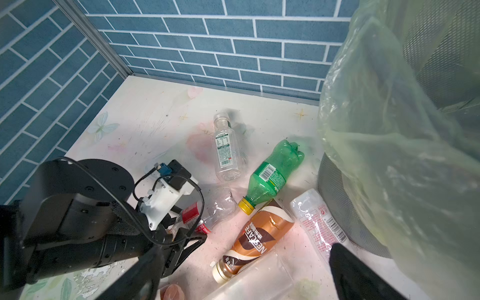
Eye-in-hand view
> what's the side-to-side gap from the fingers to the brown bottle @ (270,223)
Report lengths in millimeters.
right 46 millimeters
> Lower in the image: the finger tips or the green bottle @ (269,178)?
the finger tips
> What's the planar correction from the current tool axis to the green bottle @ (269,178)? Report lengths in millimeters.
right 49 millimeters / down 87 millimeters
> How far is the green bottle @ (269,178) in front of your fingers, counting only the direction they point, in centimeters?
around 20.2 centimeters
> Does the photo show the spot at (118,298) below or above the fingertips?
below
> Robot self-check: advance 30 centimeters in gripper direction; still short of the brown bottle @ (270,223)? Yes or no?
no
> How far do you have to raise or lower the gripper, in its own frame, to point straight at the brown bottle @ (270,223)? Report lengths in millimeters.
down 129 millimeters
